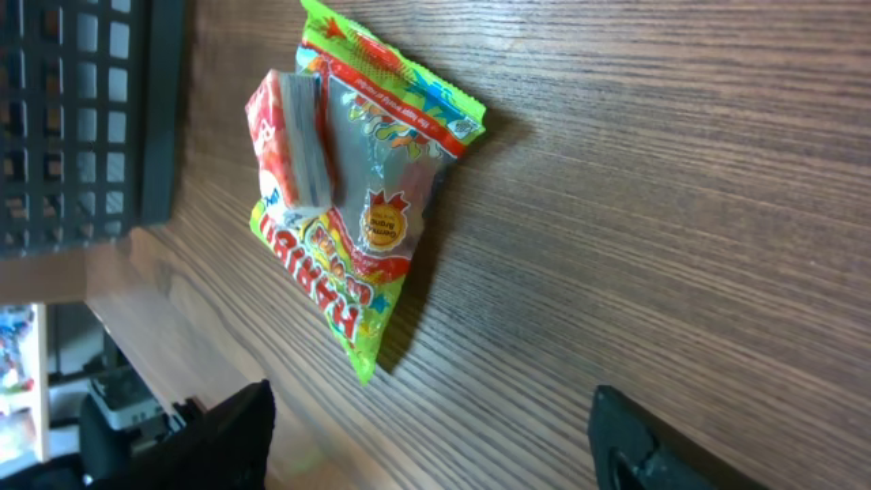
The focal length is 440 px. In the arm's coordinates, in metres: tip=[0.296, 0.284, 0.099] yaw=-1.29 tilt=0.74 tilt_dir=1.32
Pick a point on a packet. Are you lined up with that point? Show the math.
Packet: pixel (400, 124)
Where the gripper would land, going straight down: (597, 314)
Gap right in the image ≈ -0.081 m
Gap up in the image ≈ 0.081 m
Image right, in the arm's axes = (cos(yaw), sin(yaw)) = (cos(-1.29), sin(-1.29)) = (0.277, -0.961)
Image up, in the arm's axes = (-sin(yaw), cos(yaw)) = (0.961, 0.277)
Move = gap right * image right + gap up * image up = -0.081 * (0.277, -0.961) + 0.081 * (0.961, 0.277) = (0.055, 0.100) m
Target = tip + move = (0.296, 0.284) + (0.055, 0.100) = (0.351, 0.384) m
Distance to move = sqrt(0.055^2 + 0.100^2) = 0.114 m
Lined up (within 0.02 m)? 0.114 >= 0.02, so no
